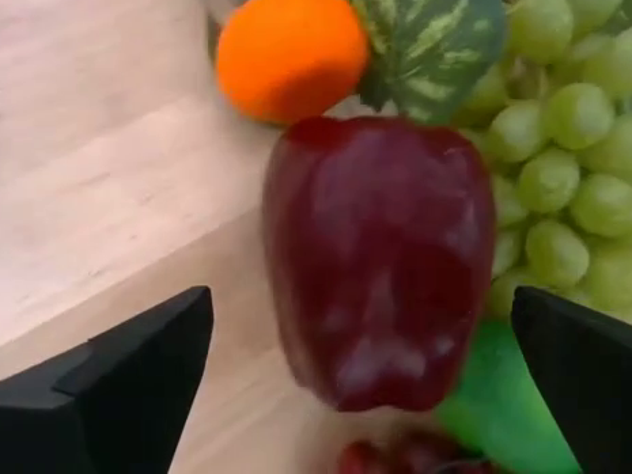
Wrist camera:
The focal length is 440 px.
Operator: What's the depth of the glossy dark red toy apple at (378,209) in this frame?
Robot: 0.10m
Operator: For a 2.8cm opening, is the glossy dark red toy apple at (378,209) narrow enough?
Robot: nope
